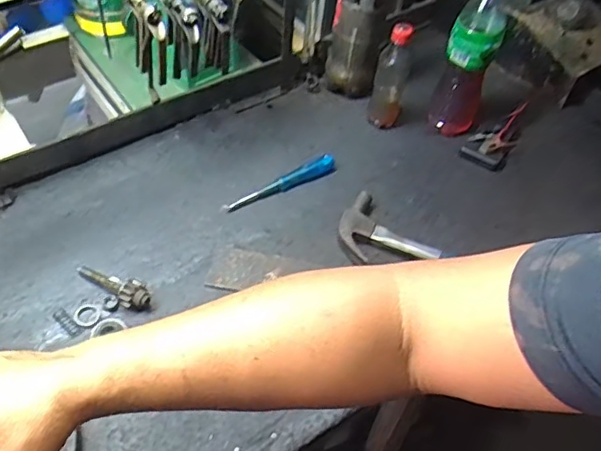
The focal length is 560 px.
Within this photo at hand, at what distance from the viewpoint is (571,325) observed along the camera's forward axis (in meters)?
0.31

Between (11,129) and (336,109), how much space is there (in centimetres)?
64.7

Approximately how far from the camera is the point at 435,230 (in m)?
0.90

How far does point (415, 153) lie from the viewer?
99.6 cm

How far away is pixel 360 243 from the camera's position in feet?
2.77

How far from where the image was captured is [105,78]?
122.1cm

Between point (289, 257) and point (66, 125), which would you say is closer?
point (289, 257)

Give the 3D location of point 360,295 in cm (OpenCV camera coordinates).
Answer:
(4.1, 4.8, 39.1)

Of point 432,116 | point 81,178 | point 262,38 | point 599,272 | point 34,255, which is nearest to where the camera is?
point 599,272

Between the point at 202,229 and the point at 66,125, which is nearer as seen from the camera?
the point at 202,229

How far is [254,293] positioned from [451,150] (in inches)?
26.73

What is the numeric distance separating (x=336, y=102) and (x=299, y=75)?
97 mm

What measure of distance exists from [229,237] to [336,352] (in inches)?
19.72

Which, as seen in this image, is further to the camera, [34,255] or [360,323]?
[34,255]

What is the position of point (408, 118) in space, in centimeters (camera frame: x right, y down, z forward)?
(19.7, -19.5, 104.0)

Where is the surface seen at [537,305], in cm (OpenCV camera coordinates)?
(13.3, 4.5, 32.5)

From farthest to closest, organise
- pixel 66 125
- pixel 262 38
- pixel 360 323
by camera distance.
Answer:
1. pixel 66 125
2. pixel 262 38
3. pixel 360 323

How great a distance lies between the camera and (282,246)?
84.6cm

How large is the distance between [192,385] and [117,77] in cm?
97.2

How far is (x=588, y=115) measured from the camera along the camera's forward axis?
1.06 meters

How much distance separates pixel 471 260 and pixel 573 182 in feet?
2.23

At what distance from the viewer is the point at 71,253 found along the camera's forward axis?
2.723 ft

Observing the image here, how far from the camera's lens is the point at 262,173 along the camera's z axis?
0.94 metres
